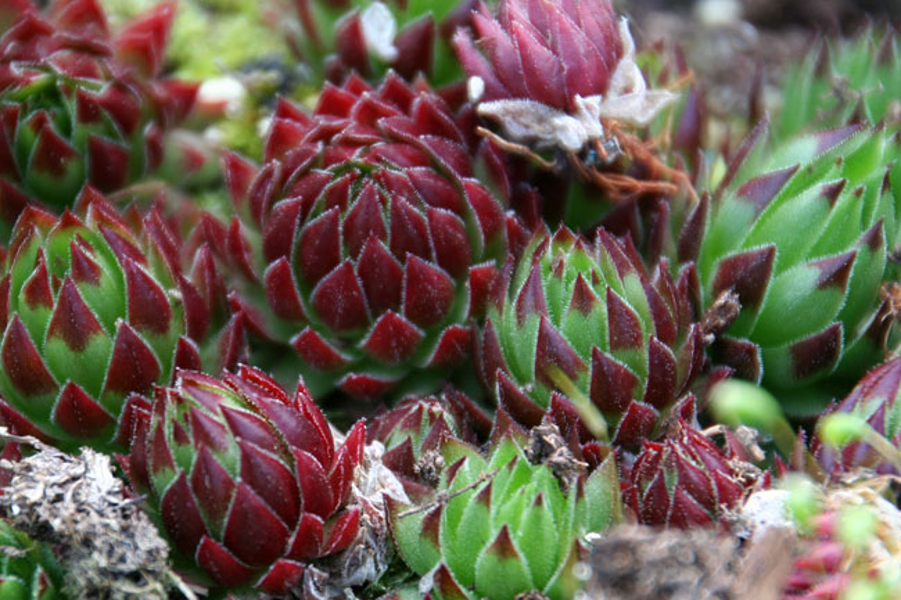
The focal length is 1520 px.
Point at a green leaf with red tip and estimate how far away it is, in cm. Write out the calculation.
Pixel: (467, 532)
Endpoints: (456, 578), (481, 484)
Apparent span = sqrt((481 - 456)^2 + (578 - 484)^2) = 97 px
Physical span ≈ 1.1 cm
Distance = focal length * physical span / apparent span = 1520 * 1.1 / 97 = 17.2 cm
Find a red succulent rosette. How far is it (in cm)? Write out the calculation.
Pixel: (373, 230)
Endpoints: (345, 83), (401, 377)
Apparent span = sqrt((401 - 345)^2 + (377 - 83)^2) = 299 px
Physical span ≈ 3.8 cm
Distance = focal length * physical span / apparent span = 1520 * 3.8 / 299 = 19.3 cm
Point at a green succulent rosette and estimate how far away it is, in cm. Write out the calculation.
Pixel: (591, 334)
Endpoints: (491, 306), (699, 365)
Apparent span = sqrt((699 - 491)^2 + (365 - 306)^2) = 216 px
Physical span ≈ 2.5 cm
Distance = focal length * physical span / apparent span = 1520 * 2.5 / 216 = 17.6 cm
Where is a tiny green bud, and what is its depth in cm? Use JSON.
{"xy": [745, 405], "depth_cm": 15.6}
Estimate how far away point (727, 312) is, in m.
0.184
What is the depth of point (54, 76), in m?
0.205
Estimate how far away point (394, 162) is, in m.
0.190
